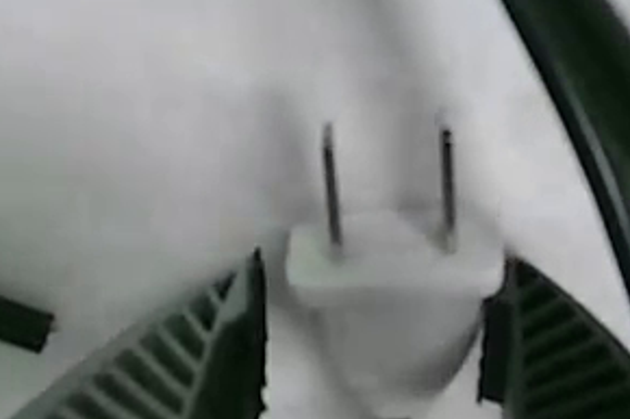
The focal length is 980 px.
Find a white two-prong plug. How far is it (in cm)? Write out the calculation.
Position in the image: (394, 281)
Endpoints: (325, 332), (502, 254)
Size in pixels = sqrt((502 - 325)^2 + (332 - 254)^2) = 193 px
True size ≈ 2.3 cm
Distance = focal length * true size / size in pixels = 980 * 2.3 / 193 = 11.7 cm
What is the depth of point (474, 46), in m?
0.118
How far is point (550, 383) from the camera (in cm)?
10.1
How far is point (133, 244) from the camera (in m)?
0.130
